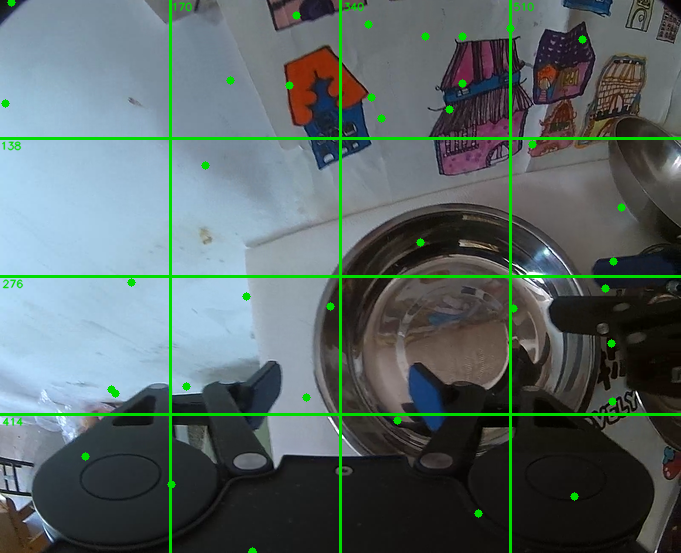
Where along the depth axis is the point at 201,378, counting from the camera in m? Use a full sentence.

From the viewpoint of this photo, the point at 201,378 is 0.567 m away.

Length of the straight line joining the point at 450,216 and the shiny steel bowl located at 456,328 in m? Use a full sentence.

The estimated distance from the shiny steel bowl located at 456,328 to the point at 450,216 is 0.067 m.

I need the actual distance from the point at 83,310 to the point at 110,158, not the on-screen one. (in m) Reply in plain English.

Straight-line distance, the point at 83,310 to the point at 110,158: 0.233 m.

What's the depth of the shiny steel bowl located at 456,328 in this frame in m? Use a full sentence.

The camera depth at the shiny steel bowl located at 456,328 is 0.183 m.

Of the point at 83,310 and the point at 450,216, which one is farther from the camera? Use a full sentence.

For the point at 450,216 versus the point at 83,310, the deeper object is the point at 83,310.

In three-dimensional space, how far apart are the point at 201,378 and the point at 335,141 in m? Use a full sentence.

The distance of the point at 201,378 from the point at 335,141 is about 0.541 m.

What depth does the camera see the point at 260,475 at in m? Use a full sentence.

The camera sees the point at 260,475 at a depth of 0.055 m.

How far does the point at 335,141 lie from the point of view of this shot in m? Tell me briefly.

The point at 335,141 is at a depth of 0.180 m.

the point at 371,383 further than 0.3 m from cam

no

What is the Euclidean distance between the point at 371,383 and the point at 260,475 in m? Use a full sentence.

The point at 260,475 lies at a distance from the point at 371,383 of about 0.124 m.

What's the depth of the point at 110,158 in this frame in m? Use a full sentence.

The distance between the lens and the point at 110,158 is 0.141 m.

